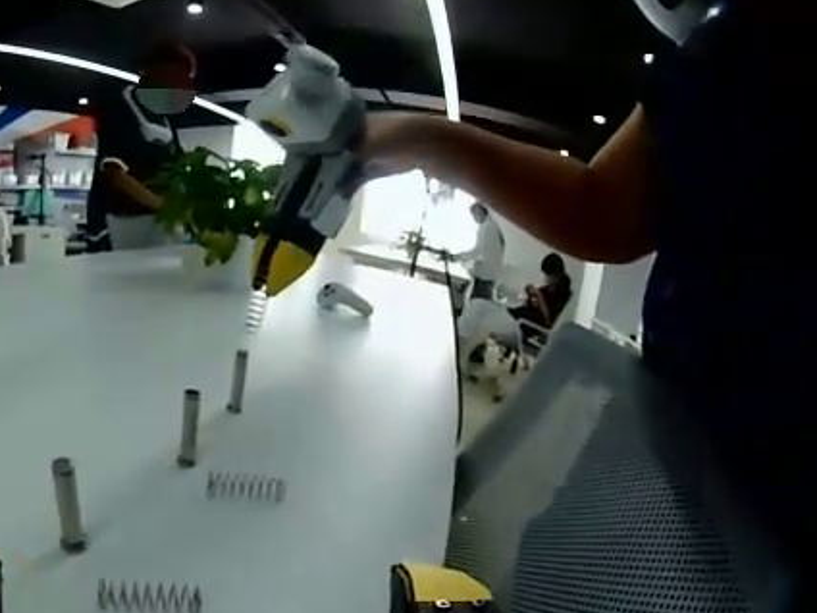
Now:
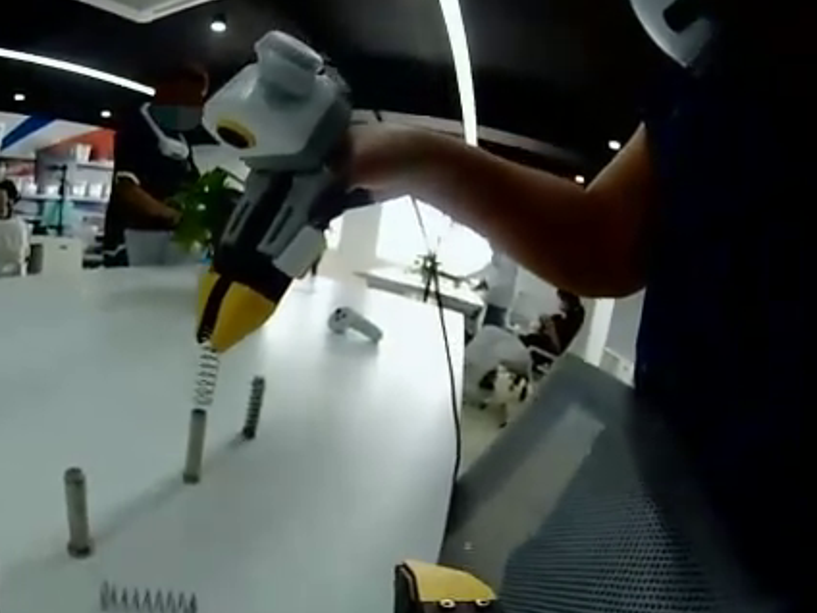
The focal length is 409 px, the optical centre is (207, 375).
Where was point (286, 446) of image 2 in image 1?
[280, 425]
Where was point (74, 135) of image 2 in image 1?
[51, 124]
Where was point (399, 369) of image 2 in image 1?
[393, 344]
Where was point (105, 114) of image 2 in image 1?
[82, 102]
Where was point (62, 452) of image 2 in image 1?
[51, 443]
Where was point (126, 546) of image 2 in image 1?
[121, 539]
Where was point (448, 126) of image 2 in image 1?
[429, 102]
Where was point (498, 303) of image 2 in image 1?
[485, 276]
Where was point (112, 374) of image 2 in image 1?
[99, 360]
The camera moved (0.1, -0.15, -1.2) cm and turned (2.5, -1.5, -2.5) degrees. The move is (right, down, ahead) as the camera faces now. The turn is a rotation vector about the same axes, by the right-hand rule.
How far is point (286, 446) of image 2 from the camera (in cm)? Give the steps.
Same point in image 1: (280, 425)
Lens distortion: small
Corrected for the turn = (280, 425) rotated by (-2.5, 1.5, 2.5) degrees = (289, 447)
Shift in x = 289 - 286 = 3 px, too small to triangulate
Depth by eye ≈ 37.7 cm
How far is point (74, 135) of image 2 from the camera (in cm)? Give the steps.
Same point in image 1: (51, 124)
Lens distortion: too large to triangulate
Depth by eye ≈ 463.2 cm
